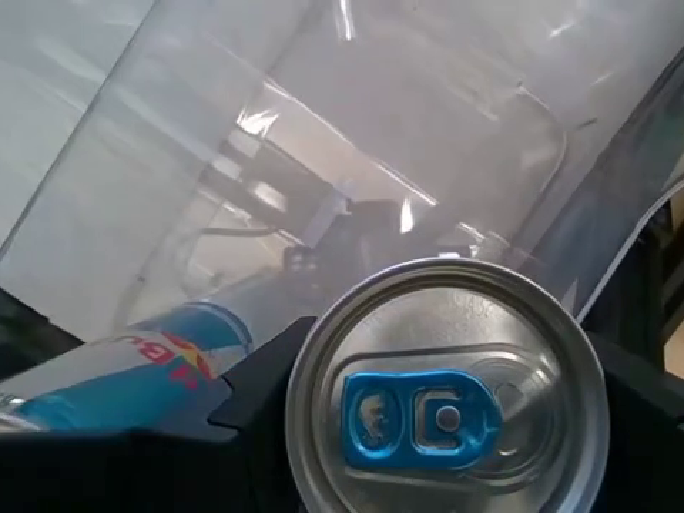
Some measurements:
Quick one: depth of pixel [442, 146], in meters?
0.232
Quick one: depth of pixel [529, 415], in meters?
0.067
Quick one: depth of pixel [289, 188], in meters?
0.237
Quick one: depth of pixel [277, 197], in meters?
0.238
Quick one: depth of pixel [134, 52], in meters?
0.235
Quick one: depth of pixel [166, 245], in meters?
0.243
